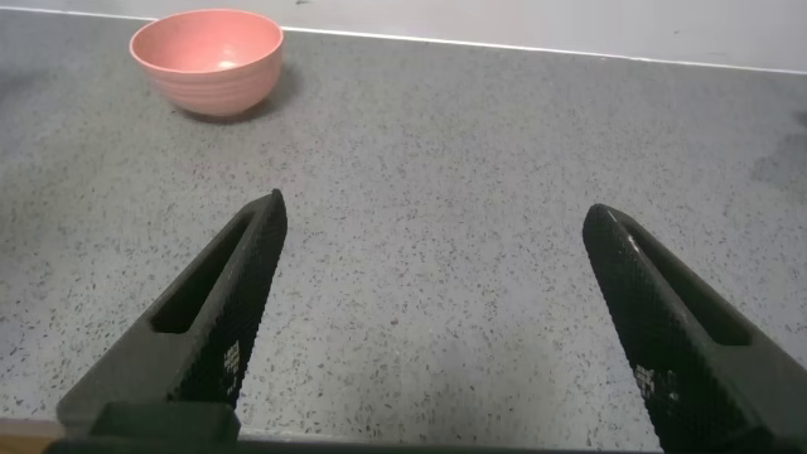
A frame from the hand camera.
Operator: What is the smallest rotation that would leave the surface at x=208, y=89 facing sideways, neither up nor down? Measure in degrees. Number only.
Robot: 14
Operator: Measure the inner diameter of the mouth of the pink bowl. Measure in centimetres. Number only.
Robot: 13
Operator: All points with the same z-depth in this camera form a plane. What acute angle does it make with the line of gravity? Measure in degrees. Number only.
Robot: 46
